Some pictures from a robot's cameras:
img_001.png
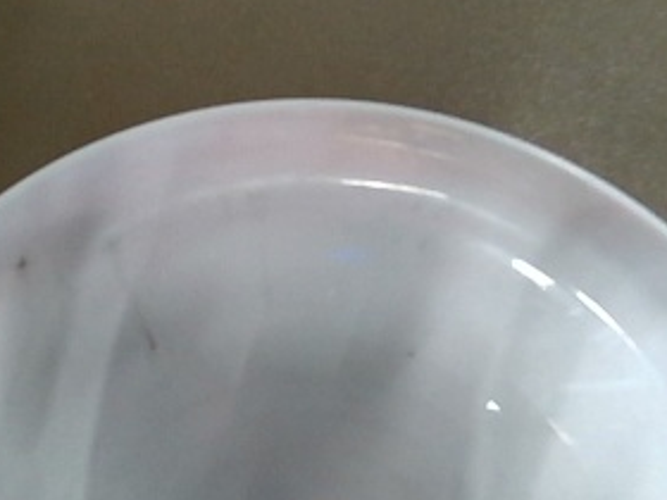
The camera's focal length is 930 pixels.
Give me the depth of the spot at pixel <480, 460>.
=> Around 16.9 centimeters
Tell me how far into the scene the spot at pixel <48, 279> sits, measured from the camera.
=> Around 16.6 centimeters
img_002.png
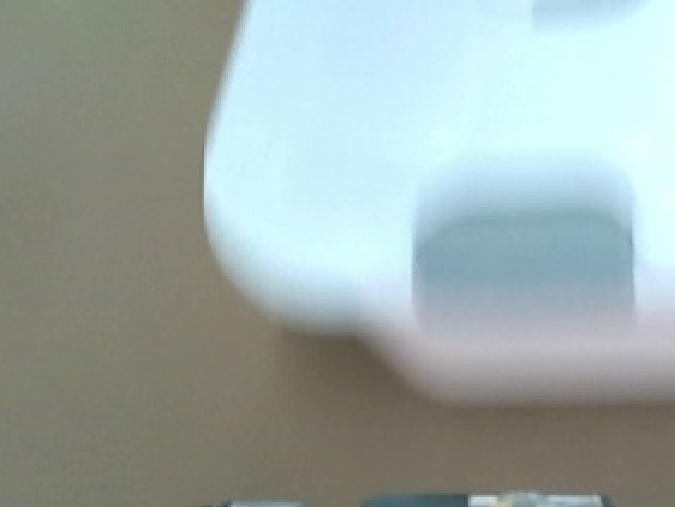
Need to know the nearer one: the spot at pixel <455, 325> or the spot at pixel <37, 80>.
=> The spot at pixel <455, 325>
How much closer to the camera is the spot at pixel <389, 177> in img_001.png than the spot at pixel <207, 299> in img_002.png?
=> 34.2 centimeters
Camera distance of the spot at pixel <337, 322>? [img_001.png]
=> Around 16.8 centimeters
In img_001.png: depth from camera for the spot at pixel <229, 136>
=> Around 15.6 centimeters
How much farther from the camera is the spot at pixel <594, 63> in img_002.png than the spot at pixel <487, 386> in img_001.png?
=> 14.1 centimeters
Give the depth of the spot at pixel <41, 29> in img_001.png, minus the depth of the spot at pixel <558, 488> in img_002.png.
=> -21.8 centimeters
